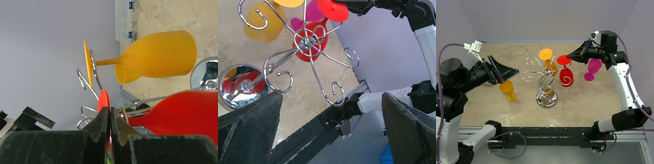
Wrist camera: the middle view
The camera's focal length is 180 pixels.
Along the approach axis only, how far from the fingertips to the rack near (308,42)? Answer in a sentence. Answer: The rack near (308,42) is 162 millimetres ahead.
How far is the rack near (308,42) displaced sideways from the gripper fingers? Tell me briefly. Answer: Something like 51 millimetres left.
